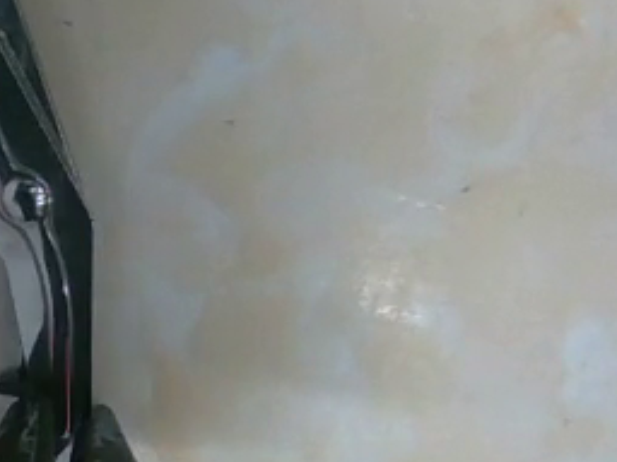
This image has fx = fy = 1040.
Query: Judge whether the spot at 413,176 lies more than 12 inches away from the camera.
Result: no
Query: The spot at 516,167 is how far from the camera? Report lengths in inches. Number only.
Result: 5
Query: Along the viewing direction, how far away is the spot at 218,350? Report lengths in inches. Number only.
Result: 6
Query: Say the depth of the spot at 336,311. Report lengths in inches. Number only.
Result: 6
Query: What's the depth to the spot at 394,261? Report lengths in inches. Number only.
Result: 5
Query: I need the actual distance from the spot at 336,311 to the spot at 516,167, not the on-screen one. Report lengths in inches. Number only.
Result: 1
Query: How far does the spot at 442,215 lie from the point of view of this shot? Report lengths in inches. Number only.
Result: 5
